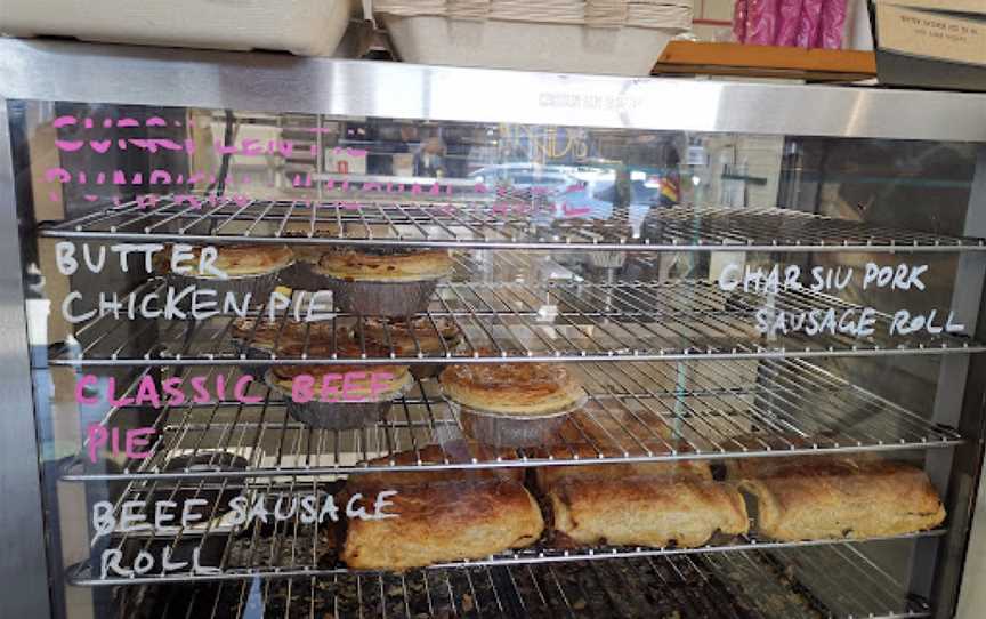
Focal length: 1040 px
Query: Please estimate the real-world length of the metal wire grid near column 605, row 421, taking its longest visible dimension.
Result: 682 mm.
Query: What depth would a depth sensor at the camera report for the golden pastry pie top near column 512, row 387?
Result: 732 mm.
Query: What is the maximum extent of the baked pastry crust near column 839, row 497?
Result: 146 mm.
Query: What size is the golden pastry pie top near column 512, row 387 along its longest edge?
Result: 101 mm.
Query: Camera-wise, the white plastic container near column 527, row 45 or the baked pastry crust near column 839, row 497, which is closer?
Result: The white plastic container.
